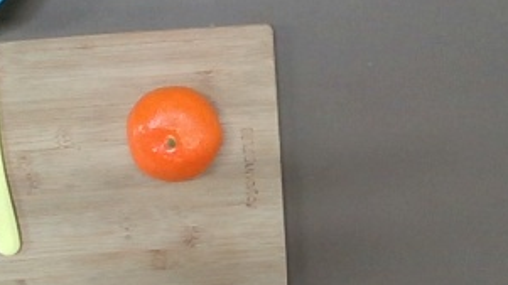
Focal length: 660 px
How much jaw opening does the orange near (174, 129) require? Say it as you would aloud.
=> seventy-one millimetres
